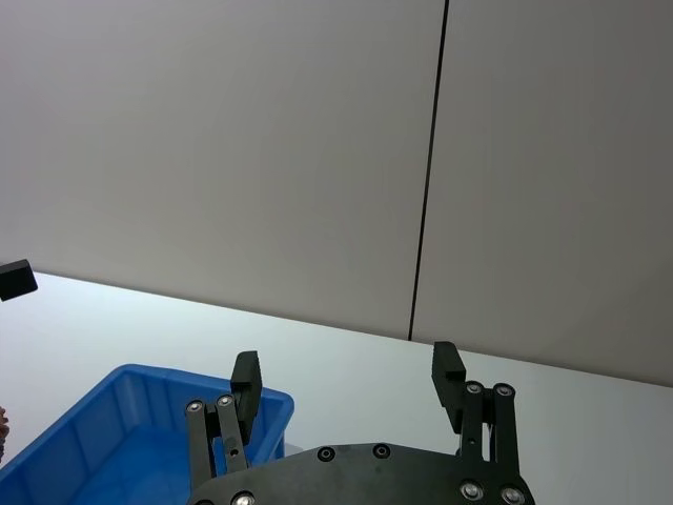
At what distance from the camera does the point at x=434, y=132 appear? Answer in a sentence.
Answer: The z-distance from the camera to the point at x=434, y=132 is 47.3 cm.
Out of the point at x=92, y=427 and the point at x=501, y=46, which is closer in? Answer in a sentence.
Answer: The nearer to the camera, of the point at x=92, y=427 and the point at x=501, y=46, is the point at x=92, y=427.
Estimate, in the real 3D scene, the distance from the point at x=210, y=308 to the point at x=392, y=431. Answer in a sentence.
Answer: The point at x=210, y=308 and the point at x=392, y=431 sit about 34.6 cm from each other.
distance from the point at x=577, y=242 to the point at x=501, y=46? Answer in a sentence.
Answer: Going straight from the point at x=577, y=242 to the point at x=501, y=46 covers 23.1 cm.
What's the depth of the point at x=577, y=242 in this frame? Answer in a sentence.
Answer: The range from the camera to the point at x=577, y=242 is 46.8 cm.
